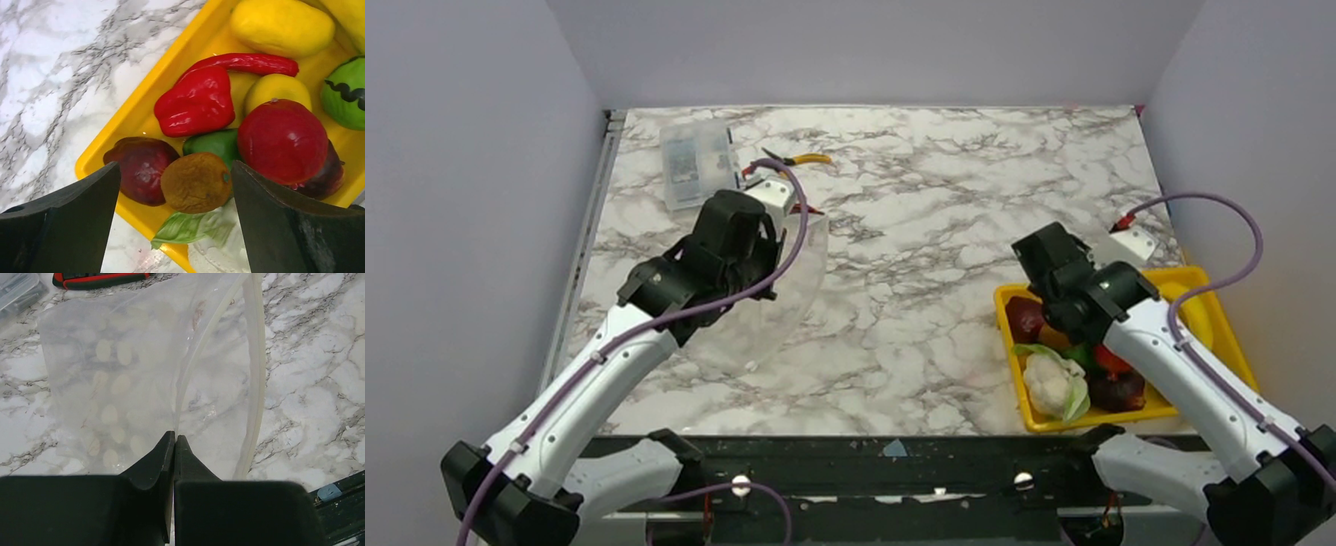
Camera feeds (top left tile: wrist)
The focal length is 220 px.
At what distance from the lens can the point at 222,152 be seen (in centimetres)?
22.1

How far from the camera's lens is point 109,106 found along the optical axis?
11.66 inches

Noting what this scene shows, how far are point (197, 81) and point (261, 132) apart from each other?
8.7 centimetres

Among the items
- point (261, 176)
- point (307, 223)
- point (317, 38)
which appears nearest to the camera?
point (307, 223)

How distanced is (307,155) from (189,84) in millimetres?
126

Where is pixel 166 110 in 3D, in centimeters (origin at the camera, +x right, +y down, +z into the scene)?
(-1.9, -2.9, 23.8)

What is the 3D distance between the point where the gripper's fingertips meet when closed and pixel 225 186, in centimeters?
4.9

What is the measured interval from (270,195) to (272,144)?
93 mm

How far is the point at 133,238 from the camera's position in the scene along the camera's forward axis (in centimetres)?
29.7

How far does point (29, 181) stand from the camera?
0.301m

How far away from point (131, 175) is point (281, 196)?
16.2 cm

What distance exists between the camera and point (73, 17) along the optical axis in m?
0.297

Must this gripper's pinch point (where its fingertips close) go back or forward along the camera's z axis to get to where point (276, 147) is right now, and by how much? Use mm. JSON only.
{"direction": "forward", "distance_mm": 21}

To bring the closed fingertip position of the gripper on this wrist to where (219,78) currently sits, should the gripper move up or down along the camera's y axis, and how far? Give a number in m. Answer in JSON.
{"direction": "up", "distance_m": 0.079}

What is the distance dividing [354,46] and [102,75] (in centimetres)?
30.4

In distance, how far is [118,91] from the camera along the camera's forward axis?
295mm

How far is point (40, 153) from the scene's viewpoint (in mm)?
300

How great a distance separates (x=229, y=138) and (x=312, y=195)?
4.00 inches

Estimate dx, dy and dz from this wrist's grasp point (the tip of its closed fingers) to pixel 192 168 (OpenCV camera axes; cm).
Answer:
(1.3, 0.5, 3.1)

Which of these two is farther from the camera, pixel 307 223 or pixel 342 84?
pixel 342 84

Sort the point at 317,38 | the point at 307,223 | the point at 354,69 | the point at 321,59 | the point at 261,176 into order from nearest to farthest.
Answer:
the point at 307,223 < the point at 261,176 < the point at 354,69 < the point at 317,38 < the point at 321,59

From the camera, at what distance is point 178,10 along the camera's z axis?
292 mm

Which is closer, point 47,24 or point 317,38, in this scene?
point 317,38

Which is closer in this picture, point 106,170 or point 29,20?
point 106,170

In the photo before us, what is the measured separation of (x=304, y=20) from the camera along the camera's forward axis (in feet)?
0.753

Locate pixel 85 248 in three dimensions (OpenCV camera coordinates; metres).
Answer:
(-0.043, 0.048, 0.096)

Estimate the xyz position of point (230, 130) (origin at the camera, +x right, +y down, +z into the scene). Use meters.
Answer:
(0.048, -0.007, 0.234)
